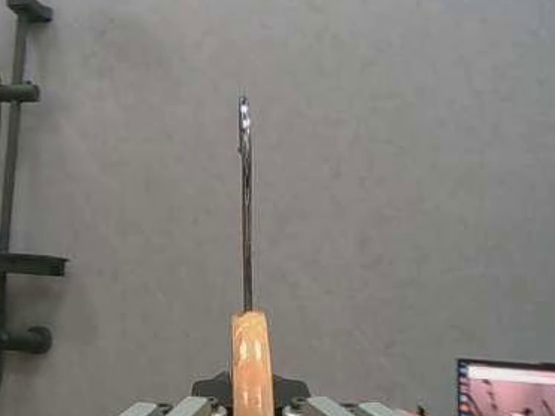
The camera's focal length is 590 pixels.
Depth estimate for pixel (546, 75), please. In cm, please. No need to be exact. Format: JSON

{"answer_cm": 115}

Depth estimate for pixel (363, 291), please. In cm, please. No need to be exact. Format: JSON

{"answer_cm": 114}

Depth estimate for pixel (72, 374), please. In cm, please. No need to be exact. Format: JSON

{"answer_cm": 117}

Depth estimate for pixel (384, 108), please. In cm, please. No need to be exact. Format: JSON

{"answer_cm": 118}

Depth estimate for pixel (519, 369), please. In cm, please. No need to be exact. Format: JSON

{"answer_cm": 92}

